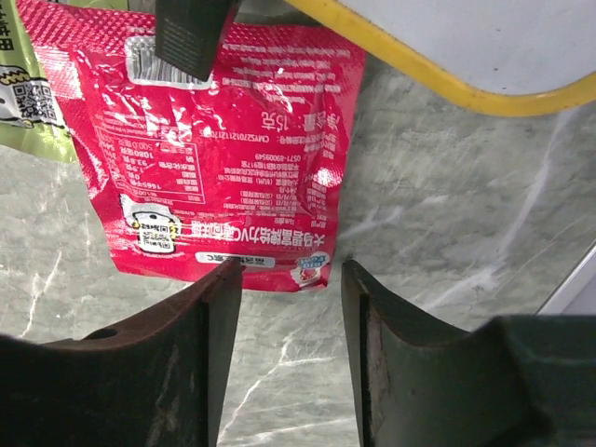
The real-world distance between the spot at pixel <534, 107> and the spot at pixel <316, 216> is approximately 71 mm.
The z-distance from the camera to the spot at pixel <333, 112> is 104 mm.
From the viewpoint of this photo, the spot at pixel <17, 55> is 100 mm away.
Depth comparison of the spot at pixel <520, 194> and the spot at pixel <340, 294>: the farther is the spot at pixel <340, 294>.
